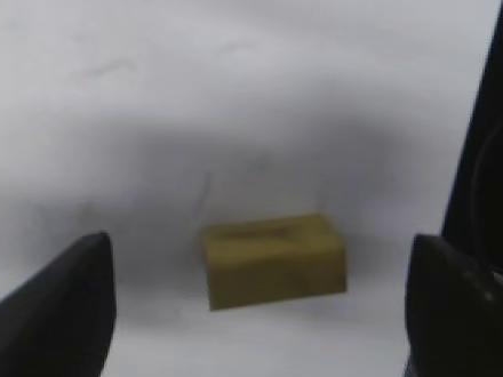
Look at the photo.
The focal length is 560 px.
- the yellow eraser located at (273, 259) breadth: 2.1 cm
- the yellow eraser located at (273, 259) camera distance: 13.1 cm
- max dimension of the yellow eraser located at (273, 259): 3.2 cm
